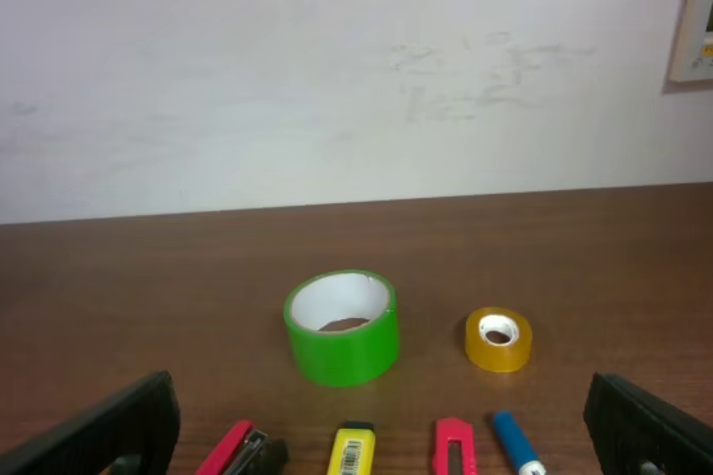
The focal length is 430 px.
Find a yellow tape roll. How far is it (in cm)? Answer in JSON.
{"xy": [497, 330], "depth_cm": 35.9}
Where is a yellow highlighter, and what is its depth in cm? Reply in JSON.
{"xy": [353, 453], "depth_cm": 26.1}
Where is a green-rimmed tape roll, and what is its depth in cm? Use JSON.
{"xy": [343, 356], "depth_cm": 31.3}
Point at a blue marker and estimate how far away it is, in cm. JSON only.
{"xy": [516, 446], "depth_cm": 25.9}
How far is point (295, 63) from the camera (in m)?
0.55
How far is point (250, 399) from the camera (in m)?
0.33
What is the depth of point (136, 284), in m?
0.49
